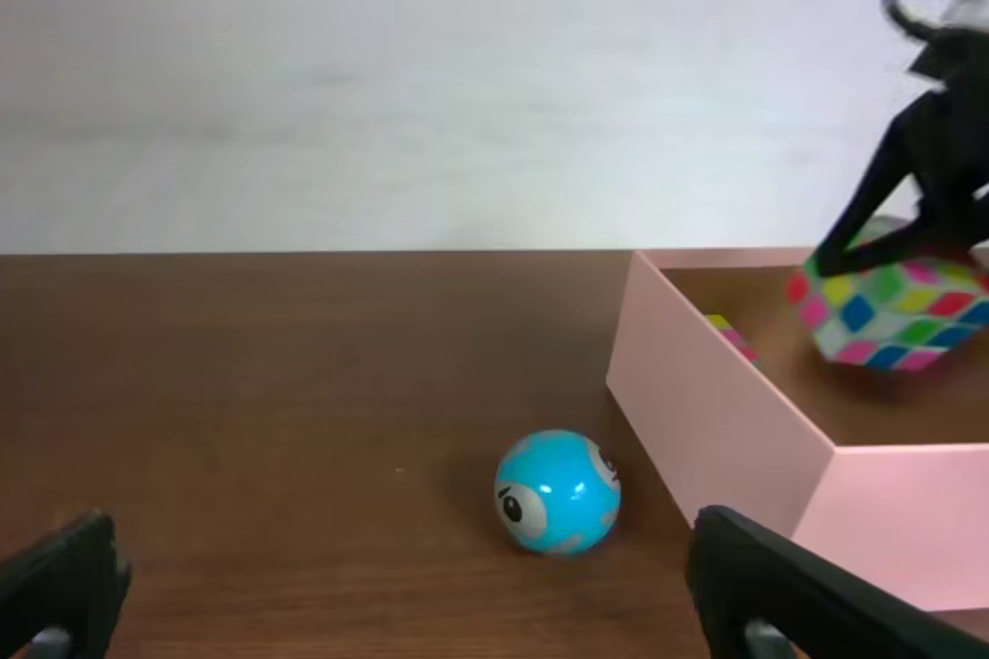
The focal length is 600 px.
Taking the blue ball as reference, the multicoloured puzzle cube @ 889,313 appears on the right side in the photo.
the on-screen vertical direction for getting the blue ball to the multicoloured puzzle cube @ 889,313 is up
